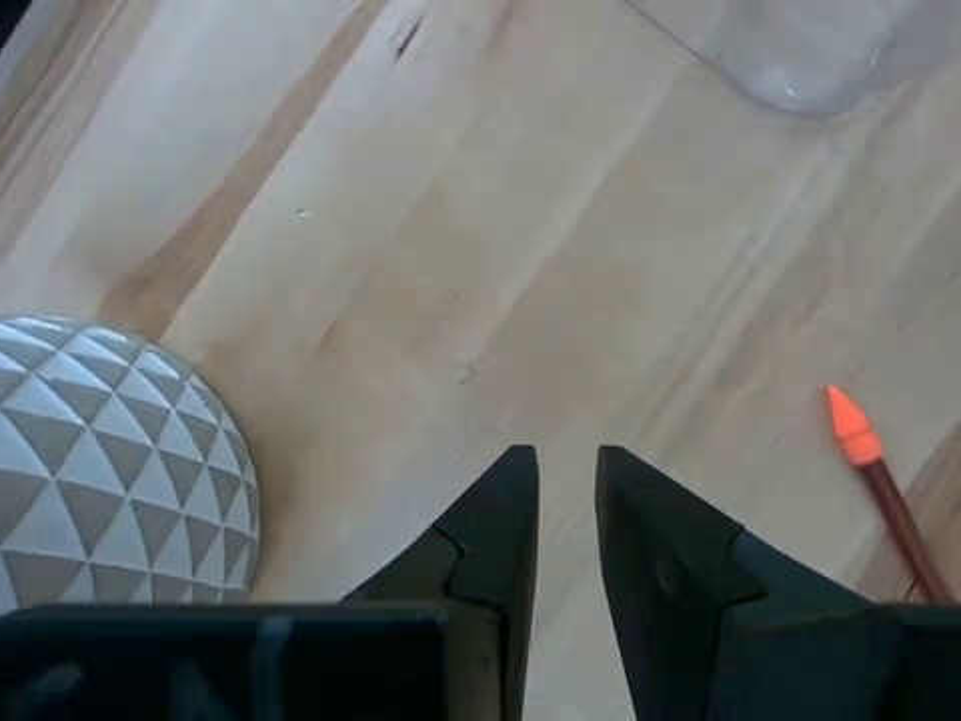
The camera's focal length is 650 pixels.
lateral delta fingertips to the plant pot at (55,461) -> 4.0 inches to the left
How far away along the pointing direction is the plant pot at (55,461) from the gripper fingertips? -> about 0.6 inches
